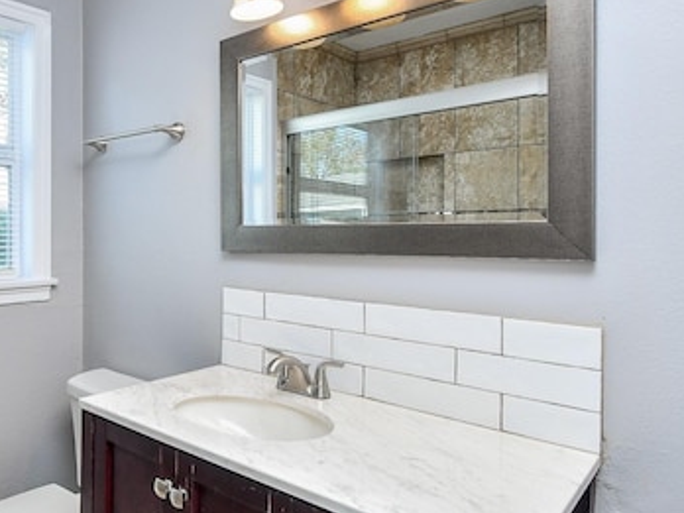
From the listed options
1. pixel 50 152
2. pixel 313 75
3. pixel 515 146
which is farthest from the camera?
pixel 50 152

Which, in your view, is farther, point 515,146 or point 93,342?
point 93,342

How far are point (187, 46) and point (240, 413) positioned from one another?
3.59ft

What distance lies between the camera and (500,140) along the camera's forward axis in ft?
3.73

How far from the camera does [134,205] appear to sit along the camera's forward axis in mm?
1756

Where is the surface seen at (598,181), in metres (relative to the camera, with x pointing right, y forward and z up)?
(0.44, 1.05, 0.14)

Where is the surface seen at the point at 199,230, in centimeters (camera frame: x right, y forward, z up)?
(-44, 160, 8)

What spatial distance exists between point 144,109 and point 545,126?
1.24m

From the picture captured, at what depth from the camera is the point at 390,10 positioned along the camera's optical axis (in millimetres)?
1218

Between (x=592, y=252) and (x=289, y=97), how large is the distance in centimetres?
80

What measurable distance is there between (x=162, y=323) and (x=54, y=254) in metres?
0.55

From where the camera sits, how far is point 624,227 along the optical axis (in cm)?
103

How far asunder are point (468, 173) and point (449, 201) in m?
0.07

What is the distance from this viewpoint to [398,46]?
124cm

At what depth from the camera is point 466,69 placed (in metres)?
1.17

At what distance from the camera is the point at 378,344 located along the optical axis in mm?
1272

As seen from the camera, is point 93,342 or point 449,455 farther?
point 93,342

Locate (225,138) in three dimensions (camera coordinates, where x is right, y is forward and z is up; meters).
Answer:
(-0.34, 1.49, 0.34)

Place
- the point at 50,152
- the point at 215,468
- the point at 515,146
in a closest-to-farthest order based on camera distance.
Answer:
1. the point at 215,468
2. the point at 515,146
3. the point at 50,152

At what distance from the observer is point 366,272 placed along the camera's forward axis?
51.6 inches

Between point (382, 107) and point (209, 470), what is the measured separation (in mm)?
863

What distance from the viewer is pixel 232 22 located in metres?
1.49

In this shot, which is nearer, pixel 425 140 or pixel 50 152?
pixel 425 140
